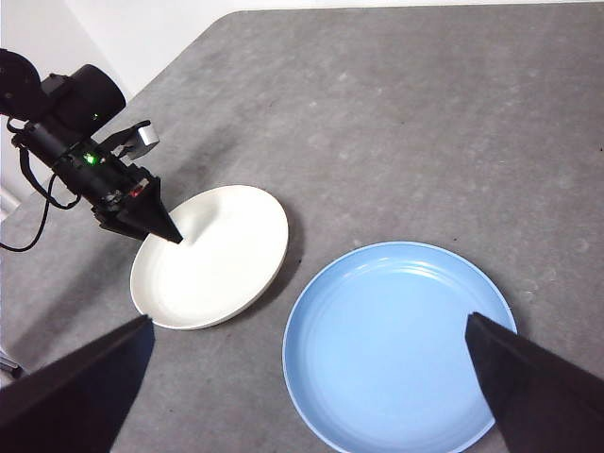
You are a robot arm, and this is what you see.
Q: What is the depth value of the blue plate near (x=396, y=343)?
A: 383 mm
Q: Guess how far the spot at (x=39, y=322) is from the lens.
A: 542 mm
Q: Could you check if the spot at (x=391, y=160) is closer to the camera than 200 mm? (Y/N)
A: N
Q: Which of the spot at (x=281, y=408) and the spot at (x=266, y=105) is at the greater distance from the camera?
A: The spot at (x=266, y=105)
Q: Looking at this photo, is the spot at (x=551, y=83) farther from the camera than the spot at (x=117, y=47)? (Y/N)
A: N
